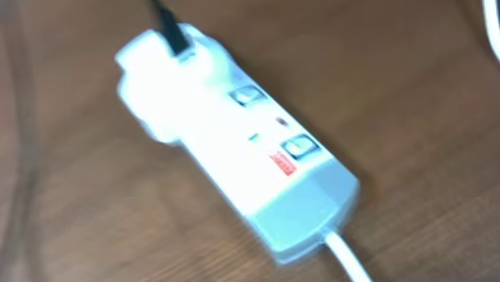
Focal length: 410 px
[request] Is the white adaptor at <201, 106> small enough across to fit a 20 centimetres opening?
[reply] Yes.
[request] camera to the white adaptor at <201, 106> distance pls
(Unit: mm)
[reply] 254
